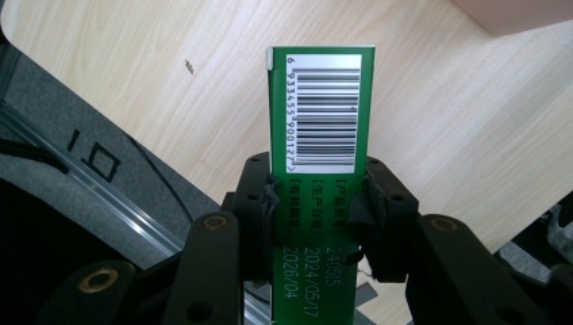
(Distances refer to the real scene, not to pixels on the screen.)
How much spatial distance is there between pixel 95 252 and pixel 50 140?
0.471 metres

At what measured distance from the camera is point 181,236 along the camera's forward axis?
3.809ft

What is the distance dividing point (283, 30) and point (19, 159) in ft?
4.587

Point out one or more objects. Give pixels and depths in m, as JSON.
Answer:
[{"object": "green carton", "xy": [322, 115], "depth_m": 0.087}]

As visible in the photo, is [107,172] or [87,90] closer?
[87,90]

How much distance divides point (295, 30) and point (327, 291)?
0.835 feet

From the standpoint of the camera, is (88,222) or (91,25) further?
(88,222)

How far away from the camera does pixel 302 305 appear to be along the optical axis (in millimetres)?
105

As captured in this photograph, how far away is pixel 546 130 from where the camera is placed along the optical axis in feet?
0.894

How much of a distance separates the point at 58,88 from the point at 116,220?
1.763ft

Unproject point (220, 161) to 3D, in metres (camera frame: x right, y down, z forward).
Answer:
(-0.074, 0.000, 0.338)

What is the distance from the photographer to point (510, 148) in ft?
0.924

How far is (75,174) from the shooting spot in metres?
1.152

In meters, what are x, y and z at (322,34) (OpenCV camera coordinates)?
(0.036, -0.124, 0.284)

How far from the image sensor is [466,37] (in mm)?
264

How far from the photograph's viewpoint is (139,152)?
107.9 centimetres

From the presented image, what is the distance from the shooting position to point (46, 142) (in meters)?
1.136
